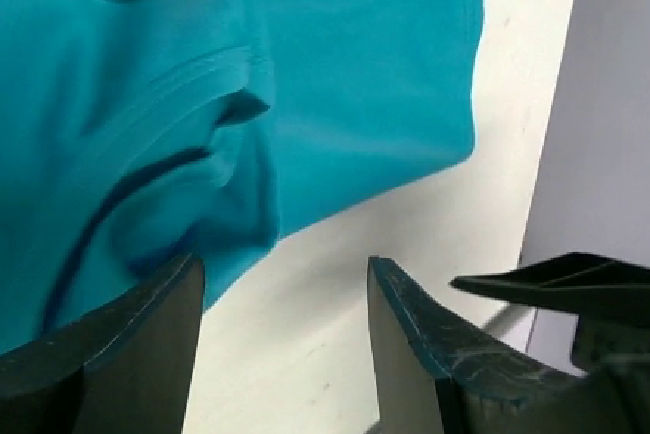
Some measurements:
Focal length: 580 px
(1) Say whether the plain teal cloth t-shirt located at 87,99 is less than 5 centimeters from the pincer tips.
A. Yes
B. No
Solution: B. No
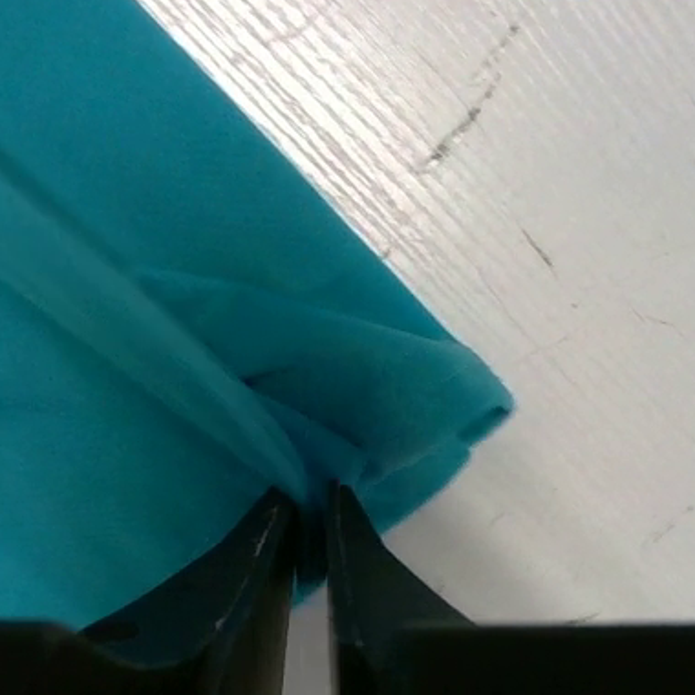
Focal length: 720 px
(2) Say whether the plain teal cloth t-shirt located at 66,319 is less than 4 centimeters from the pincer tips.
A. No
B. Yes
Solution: A. No
